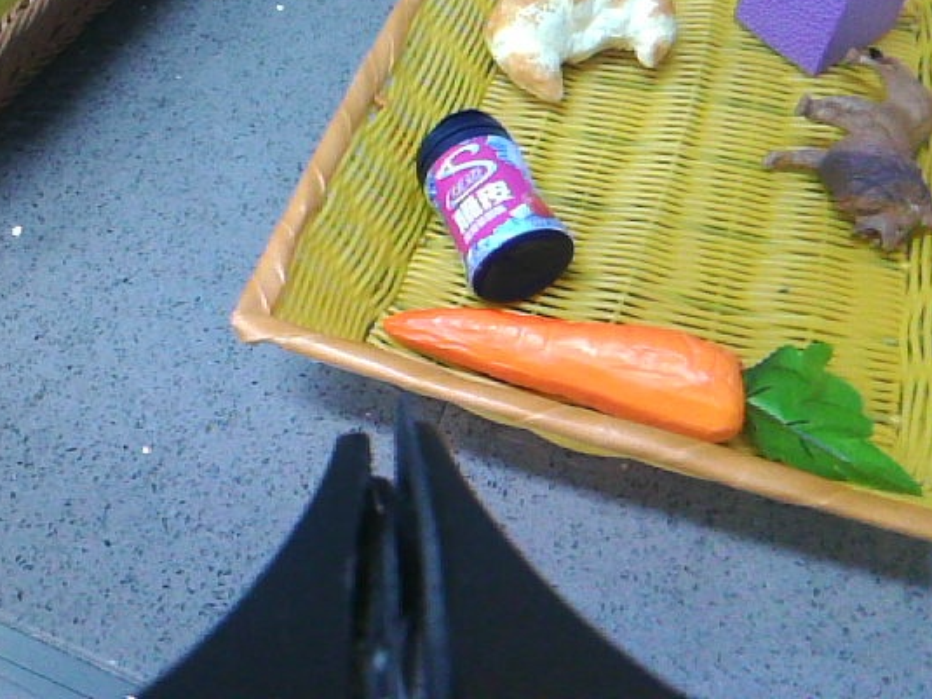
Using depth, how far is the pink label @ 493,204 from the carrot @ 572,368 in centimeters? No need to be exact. 8
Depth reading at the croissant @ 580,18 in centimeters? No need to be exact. 45
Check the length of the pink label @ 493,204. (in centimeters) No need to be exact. 9
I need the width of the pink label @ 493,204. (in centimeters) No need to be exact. 4
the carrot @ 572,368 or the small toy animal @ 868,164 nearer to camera carrot
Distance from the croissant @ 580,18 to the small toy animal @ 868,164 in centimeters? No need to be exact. 15
